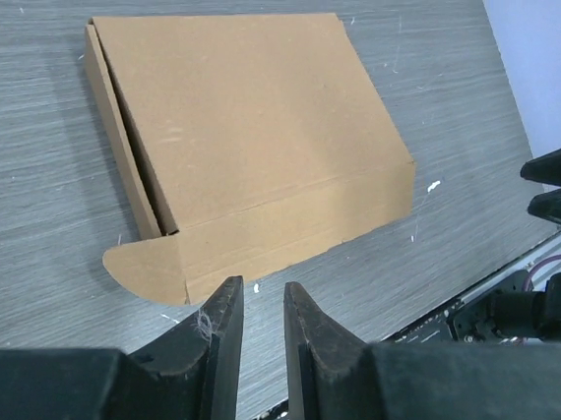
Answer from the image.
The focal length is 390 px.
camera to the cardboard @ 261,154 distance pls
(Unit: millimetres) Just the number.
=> 313
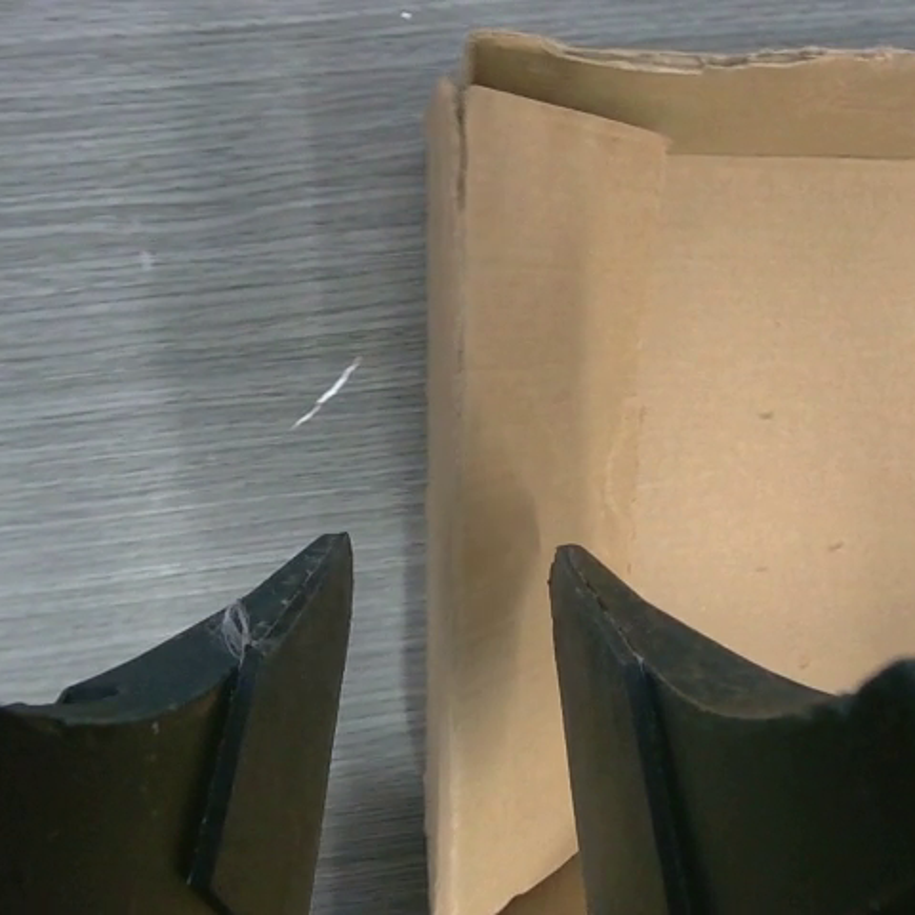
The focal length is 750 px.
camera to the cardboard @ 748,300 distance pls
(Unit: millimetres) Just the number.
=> 201
